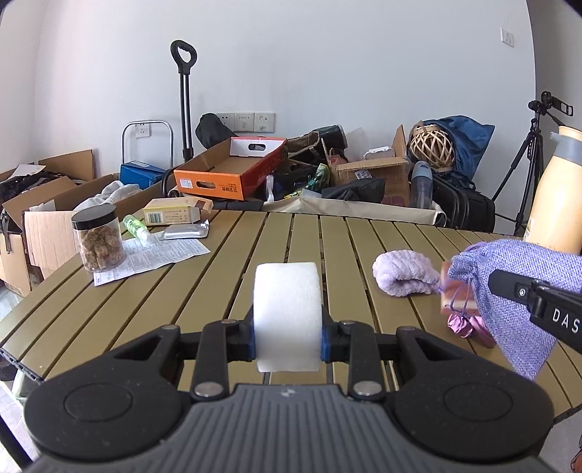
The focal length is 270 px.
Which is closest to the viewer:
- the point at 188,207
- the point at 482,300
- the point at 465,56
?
the point at 482,300

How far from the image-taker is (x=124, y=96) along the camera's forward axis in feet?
3.358

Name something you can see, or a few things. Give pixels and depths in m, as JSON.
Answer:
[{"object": "light foam roll", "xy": [287, 313], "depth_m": 0.114}]

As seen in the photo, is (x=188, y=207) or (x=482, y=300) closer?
(x=482, y=300)

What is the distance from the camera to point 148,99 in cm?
103.9

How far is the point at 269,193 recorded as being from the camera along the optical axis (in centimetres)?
72.9

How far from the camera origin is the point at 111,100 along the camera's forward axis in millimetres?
1027

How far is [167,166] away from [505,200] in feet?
5.636

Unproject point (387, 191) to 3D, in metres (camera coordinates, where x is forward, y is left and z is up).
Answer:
(0.766, -0.292, 0.156)

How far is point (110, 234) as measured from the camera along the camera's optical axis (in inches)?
15.04

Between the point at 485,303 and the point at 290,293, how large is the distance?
0.170 meters

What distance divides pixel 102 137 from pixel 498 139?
205.1 centimetres

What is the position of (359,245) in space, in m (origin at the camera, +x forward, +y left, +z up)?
(0.505, -0.133, -0.004)

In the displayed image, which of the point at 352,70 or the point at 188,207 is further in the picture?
the point at 352,70

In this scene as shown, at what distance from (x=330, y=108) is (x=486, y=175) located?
846 mm

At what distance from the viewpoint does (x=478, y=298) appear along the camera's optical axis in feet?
0.608

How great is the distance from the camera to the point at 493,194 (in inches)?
42.88

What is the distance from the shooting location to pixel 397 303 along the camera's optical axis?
345mm
